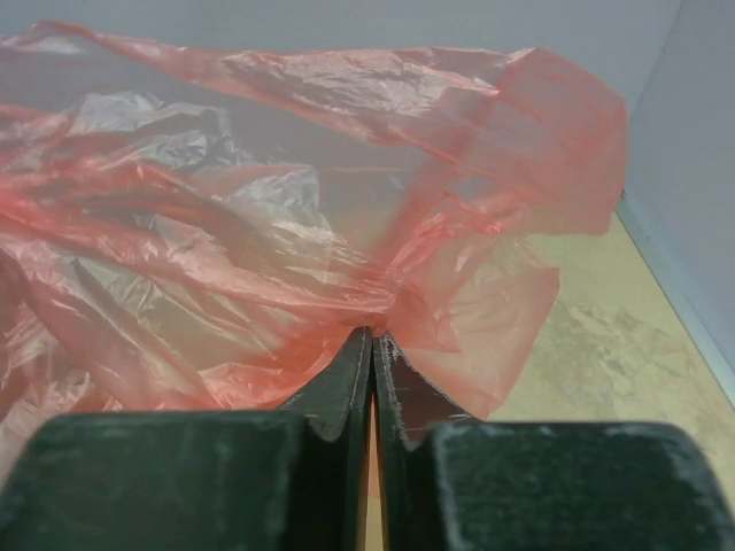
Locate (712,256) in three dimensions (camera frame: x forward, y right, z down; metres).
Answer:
(0.512, 0.385, -0.030)

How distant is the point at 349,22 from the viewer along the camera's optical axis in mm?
518

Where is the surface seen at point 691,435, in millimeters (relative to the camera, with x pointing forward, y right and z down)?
(439, 310, 151)

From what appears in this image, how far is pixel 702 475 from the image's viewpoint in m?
0.031

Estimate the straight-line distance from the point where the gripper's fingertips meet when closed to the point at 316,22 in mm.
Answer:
490

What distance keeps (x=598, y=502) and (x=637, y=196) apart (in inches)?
28.55

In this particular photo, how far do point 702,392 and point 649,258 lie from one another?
0.614 feet

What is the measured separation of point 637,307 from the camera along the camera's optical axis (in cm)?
53.6

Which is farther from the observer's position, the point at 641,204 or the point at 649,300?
the point at 641,204

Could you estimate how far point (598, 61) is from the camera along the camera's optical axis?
57.4cm

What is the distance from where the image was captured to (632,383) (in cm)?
47.6

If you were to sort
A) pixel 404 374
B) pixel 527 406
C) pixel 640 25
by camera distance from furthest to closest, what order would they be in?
pixel 640 25, pixel 527 406, pixel 404 374

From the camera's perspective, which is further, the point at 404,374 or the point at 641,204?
the point at 641,204

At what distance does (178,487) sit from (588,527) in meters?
0.027

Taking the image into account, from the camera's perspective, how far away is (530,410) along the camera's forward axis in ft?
1.528

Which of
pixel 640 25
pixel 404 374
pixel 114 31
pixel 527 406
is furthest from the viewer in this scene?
pixel 640 25

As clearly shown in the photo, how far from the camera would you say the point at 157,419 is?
0.112 ft

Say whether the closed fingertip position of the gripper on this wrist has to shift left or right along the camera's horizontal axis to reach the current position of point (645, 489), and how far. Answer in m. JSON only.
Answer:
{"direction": "right", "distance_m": 0.020}

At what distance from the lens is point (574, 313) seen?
0.536m

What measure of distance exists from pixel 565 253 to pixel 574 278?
43mm

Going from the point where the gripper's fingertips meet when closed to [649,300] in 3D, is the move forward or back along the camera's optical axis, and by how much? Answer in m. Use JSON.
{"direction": "forward", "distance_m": 0.392}

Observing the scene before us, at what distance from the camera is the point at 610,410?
460 mm

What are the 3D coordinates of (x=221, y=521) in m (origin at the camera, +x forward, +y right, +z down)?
(0.029, -0.010, 0.016)

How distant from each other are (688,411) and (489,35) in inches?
18.65

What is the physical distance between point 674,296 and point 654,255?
69mm

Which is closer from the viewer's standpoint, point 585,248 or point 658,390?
point 658,390

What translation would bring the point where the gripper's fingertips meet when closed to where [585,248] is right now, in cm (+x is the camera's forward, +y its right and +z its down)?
(45.2, 28.0, -6.3)
